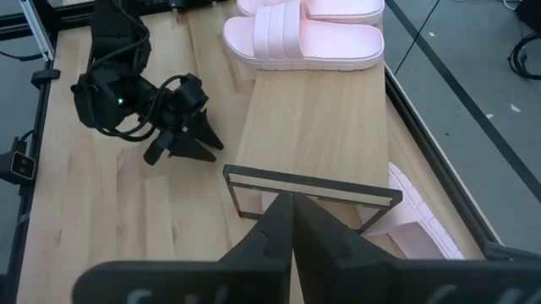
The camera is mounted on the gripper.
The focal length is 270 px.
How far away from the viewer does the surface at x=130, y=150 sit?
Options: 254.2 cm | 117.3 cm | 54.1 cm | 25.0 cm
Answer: 54.1 cm
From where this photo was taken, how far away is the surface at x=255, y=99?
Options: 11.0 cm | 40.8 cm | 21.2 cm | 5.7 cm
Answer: 40.8 cm
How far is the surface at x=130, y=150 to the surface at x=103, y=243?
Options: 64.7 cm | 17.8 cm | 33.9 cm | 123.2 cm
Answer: 17.8 cm
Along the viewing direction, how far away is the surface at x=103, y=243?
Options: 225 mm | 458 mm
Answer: 458 mm
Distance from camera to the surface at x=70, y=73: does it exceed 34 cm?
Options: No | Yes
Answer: Yes
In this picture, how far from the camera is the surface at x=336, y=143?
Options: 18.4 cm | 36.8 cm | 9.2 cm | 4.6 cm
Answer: 36.8 cm
